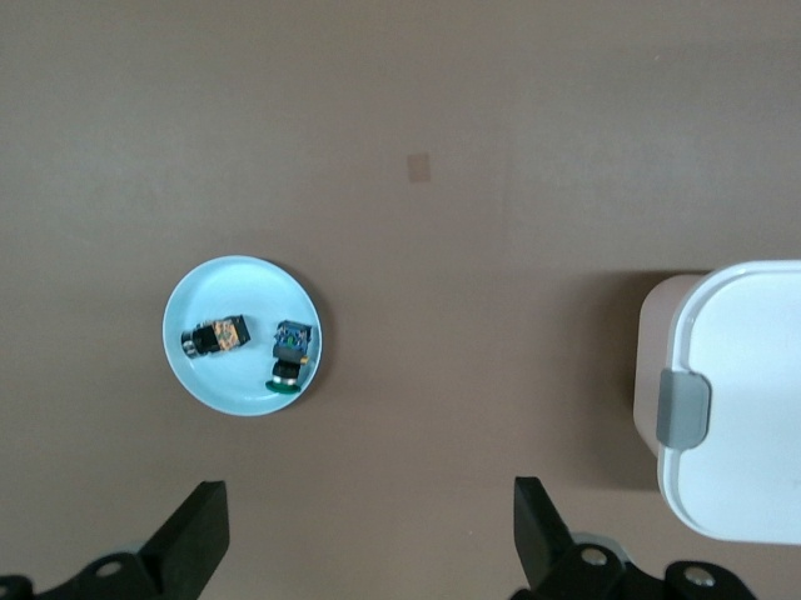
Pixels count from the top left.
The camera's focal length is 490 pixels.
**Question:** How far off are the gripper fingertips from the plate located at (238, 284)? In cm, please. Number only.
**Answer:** 43.6

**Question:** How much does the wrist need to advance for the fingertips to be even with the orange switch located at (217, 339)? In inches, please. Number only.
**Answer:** 14.7

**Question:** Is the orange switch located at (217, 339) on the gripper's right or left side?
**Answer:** left

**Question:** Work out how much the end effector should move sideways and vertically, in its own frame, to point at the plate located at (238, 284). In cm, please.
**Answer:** 18.0 to the left, then 5.2 up

